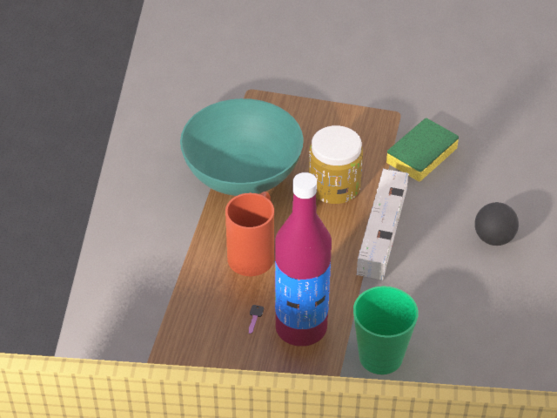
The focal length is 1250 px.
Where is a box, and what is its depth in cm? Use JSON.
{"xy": [382, 225], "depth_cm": 190.5}
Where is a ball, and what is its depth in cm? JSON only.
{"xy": [496, 224], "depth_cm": 188.4}
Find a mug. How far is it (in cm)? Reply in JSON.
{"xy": [250, 242], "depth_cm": 183.1}
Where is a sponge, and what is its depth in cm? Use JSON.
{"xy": [422, 149], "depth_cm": 203.3}
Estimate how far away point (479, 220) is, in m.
1.900
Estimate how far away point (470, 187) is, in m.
2.015
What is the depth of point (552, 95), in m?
2.166
